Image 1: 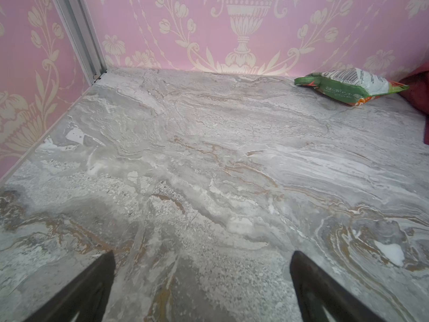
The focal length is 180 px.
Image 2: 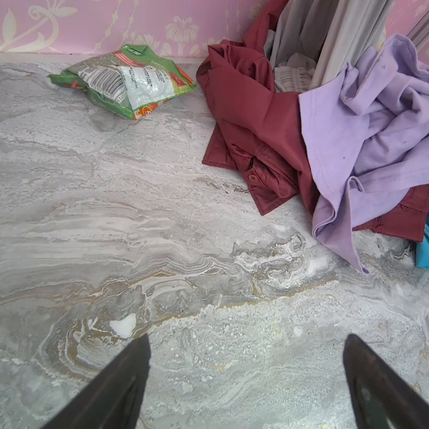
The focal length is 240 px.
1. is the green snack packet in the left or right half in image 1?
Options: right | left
right
